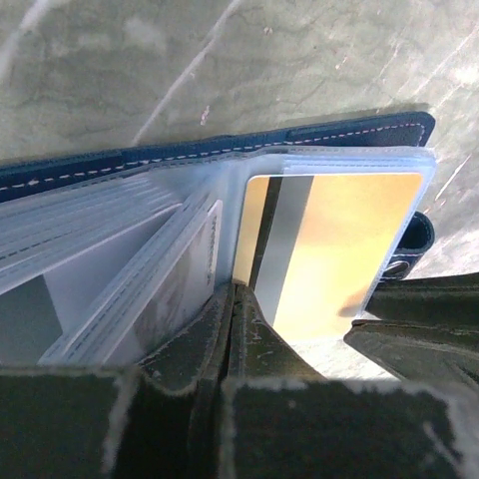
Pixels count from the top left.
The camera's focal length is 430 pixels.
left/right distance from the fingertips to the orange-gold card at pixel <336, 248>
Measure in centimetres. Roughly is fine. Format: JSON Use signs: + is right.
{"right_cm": 3}
